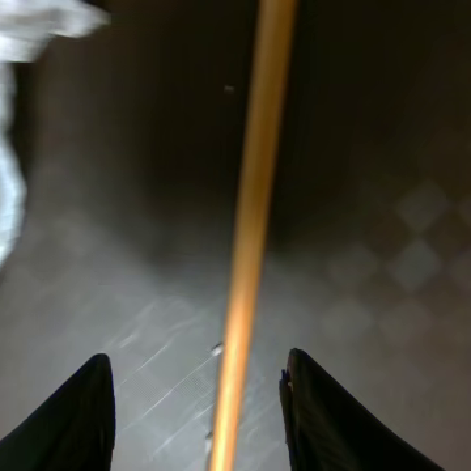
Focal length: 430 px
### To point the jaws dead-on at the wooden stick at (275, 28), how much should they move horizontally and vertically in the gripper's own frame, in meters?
0.022 m right, 0.074 m up

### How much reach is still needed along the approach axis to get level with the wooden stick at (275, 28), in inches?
2.0 in

